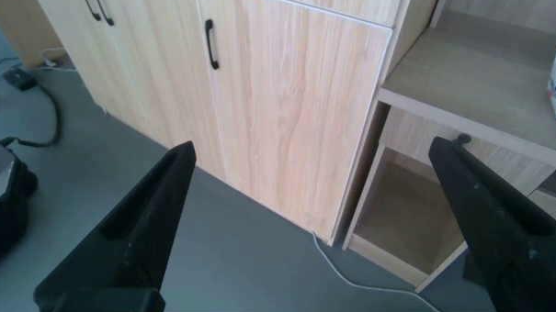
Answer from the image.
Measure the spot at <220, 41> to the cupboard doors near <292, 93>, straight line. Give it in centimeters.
approximately 22.2cm
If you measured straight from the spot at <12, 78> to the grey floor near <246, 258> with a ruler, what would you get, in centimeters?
approximately 185.1cm
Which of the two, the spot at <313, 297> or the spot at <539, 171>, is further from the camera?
the spot at <313, 297>
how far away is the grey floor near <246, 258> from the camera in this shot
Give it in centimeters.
approximately 109.4cm
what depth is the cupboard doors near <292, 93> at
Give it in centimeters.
approximately 71.5cm
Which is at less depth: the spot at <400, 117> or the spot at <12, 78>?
the spot at <400, 117>
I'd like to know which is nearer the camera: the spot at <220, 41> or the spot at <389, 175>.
the spot at <220, 41>
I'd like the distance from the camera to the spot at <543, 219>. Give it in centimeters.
approximately 8.1cm
